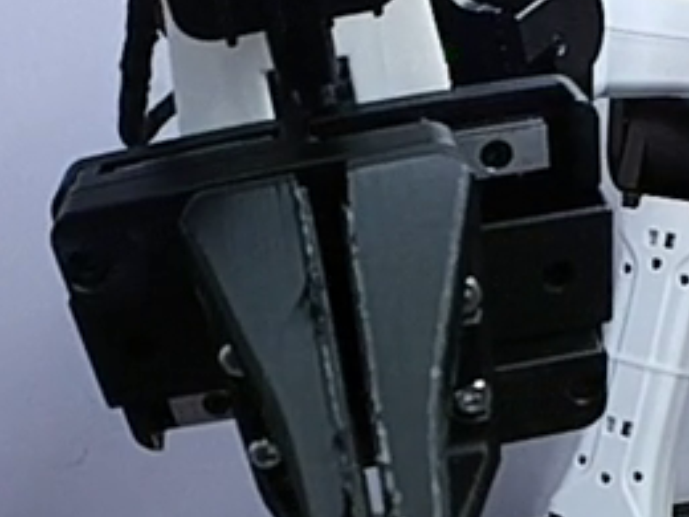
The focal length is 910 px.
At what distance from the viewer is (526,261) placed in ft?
0.565

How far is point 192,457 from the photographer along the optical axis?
712 mm

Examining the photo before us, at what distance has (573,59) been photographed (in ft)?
0.881

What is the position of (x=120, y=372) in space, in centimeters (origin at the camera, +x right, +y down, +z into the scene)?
(-4.3, 2.1, 17.0)

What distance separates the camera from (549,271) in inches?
6.85

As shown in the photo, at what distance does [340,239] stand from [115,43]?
1.665ft

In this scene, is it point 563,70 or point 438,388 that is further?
point 563,70

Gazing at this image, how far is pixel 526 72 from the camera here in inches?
10.03

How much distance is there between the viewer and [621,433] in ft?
1.512

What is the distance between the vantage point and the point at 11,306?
66.9 cm

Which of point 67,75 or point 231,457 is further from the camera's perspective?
point 231,457

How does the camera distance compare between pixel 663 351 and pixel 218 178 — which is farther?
pixel 663 351

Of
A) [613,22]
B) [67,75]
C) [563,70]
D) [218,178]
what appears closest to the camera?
[218,178]

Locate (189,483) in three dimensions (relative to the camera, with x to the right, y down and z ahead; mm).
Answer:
(-128, 183, 720)

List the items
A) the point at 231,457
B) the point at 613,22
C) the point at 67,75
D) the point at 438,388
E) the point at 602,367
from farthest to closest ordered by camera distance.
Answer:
the point at 231,457 → the point at 67,75 → the point at 613,22 → the point at 602,367 → the point at 438,388

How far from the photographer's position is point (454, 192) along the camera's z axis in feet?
0.453

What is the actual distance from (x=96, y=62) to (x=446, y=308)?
0.544 m

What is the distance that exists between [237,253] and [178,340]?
0.037m

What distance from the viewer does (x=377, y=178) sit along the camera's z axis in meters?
0.141

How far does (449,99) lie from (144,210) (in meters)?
0.060

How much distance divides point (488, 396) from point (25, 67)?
542 mm

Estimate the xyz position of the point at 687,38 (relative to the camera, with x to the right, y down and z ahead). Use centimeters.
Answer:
(15.8, -10.4, 39.4)

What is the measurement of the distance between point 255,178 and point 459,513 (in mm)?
64
